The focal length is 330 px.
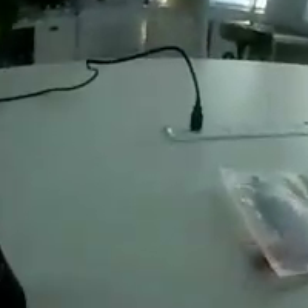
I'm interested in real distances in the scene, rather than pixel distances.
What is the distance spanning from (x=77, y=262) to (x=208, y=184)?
179mm

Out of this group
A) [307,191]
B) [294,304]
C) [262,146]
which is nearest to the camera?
[294,304]

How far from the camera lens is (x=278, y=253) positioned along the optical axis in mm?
231

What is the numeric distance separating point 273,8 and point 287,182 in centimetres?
239.7

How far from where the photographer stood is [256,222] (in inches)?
10.28

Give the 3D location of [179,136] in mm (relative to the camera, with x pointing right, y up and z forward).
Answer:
(37, 25, 476)

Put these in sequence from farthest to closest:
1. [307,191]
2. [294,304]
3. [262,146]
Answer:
[262,146]
[307,191]
[294,304]

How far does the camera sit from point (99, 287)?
24.6 cm

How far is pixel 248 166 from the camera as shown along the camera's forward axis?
0.384m

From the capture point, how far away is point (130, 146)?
1.541 ft

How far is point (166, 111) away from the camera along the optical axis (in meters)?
0.572

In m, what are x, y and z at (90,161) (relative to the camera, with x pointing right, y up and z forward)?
(-0.088, -0.007, 0.434)

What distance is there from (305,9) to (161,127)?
1.906 meters

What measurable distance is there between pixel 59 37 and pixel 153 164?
3.528 m

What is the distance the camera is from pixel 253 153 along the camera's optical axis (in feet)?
1.371

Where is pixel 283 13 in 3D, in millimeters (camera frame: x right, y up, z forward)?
(872, 1080, 2142)

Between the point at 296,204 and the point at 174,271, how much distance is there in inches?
4.99

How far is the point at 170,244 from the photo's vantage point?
11.35 inches

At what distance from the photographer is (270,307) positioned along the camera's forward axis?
20.7 cm

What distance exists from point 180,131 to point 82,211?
0.211 m

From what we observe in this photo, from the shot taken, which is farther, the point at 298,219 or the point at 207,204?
the point at 207,204

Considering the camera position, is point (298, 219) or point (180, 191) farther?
point (180, 191)

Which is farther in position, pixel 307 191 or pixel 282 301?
pixel 307 191
